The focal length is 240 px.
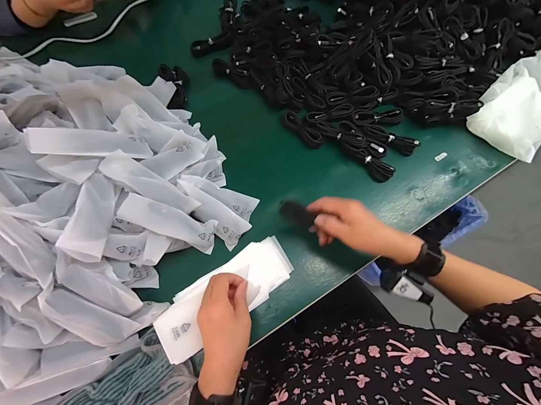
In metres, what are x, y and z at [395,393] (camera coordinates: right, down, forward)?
(0.102, 0.157, 0.193)

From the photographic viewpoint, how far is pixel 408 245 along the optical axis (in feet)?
1.02

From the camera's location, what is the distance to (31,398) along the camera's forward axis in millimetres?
294

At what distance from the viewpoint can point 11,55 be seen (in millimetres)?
573

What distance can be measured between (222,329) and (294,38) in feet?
2.00

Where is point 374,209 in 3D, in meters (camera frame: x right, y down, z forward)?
(0.196, 0.013, 0.442)

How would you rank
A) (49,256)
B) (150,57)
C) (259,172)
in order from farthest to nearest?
(150,57)
(259,172)
(49,256)

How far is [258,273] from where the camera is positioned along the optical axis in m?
0.38

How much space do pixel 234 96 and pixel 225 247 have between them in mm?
406

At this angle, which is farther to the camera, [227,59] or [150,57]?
[150,57]

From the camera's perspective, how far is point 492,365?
202 mm

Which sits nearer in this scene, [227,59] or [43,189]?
[43,189]

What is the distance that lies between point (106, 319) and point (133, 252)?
3.68 inches

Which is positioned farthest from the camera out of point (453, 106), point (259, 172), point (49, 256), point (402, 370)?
point (259, 172)

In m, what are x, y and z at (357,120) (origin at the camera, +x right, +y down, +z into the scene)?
(0.184, -0.173, 0.498)

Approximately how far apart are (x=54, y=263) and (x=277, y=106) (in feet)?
1.63

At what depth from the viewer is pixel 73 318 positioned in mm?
307

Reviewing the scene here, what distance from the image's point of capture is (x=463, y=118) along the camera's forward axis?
1.598 feet

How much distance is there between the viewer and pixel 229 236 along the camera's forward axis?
1.326 feet

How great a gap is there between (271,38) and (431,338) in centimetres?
64.4

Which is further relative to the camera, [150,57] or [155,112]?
[150,57]

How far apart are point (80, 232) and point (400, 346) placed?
0.40m

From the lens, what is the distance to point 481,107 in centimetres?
47.8
